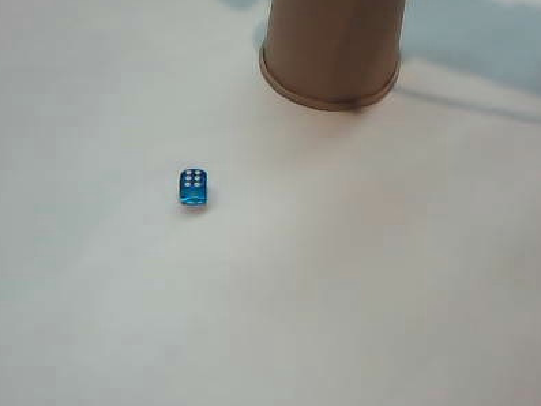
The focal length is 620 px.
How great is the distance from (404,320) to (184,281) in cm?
8.8

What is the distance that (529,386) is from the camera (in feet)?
0.738

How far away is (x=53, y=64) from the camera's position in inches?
12.54

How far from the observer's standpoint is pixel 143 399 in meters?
0.217

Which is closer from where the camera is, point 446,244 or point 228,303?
point 228,303

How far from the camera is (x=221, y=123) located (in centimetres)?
29.9

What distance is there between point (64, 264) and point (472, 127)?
19.9cm

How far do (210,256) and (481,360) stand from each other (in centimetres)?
11.2

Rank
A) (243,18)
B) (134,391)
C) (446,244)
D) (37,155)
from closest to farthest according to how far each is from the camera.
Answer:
(134,391) → (446,244) → (37,155) → (243,18)

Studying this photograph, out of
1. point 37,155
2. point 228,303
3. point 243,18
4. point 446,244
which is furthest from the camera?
point 243,18

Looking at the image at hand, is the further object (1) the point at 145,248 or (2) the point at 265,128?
(2) the point at 265,128

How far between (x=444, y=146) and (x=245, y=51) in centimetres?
11.5

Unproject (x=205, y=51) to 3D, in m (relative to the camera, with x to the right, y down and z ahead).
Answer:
(-0.035, -0.080, 0.330)

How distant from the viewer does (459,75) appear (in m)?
0.326

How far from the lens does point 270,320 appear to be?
23.7 cm

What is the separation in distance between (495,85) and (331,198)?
11.6 cm

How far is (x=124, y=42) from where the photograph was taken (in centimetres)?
33.1

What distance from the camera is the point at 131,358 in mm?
225

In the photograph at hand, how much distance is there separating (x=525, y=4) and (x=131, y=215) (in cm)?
25.9

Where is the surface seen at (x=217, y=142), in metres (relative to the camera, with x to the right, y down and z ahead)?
(-0.025, -0.028, 0.291)

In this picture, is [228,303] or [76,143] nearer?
[228,303]

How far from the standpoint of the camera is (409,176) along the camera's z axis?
0.283 metres

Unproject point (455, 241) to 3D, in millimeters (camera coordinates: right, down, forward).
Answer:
(78, 17, 263)
